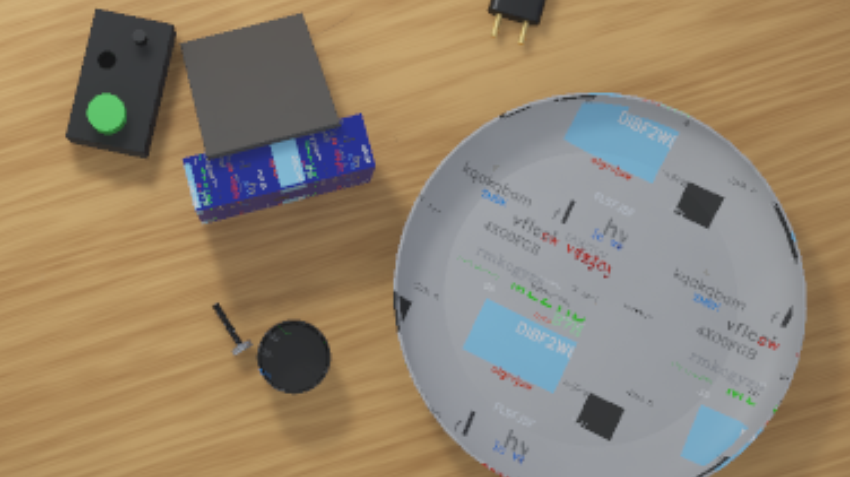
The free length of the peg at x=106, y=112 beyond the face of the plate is 13 mm.
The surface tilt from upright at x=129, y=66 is 90°.
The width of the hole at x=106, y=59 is 12 mm.
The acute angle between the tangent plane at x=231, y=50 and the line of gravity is 52°.
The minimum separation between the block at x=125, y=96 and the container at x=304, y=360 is 143 mm.
